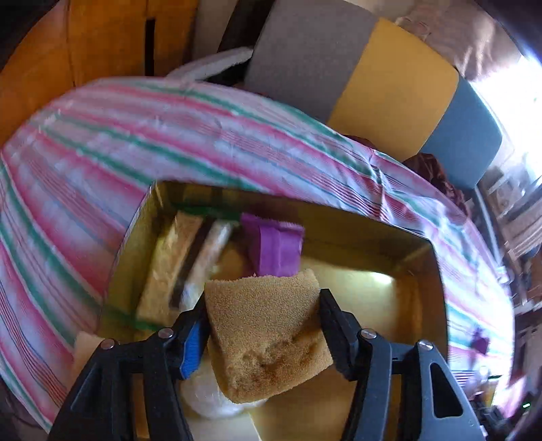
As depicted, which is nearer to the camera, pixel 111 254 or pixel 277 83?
pixel 111 254

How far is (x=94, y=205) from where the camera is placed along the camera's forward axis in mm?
167

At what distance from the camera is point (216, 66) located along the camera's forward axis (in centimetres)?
45.2

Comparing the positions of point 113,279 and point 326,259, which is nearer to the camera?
point 113,279

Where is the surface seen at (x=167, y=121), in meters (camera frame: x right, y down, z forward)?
(-0.144, -0.167, 0.243)

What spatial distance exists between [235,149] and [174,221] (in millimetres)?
133

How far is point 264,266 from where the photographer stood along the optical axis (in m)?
0.145

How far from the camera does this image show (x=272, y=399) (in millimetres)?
130

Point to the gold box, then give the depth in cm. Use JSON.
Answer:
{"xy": [437, 271], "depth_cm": 16.3}

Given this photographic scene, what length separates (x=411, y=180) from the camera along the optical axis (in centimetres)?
34.1

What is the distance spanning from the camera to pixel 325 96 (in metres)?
0.623

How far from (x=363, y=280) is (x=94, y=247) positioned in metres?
0.273

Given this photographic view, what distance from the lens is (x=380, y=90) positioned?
20.71 inches

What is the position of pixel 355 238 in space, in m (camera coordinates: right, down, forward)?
(0.086, 0.002, 0.189)

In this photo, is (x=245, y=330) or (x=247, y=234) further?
(x=247, y=234)

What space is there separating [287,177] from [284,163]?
0.079ft

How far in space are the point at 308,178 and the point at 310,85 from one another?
621 millimetres

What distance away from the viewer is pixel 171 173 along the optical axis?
20.5 cm
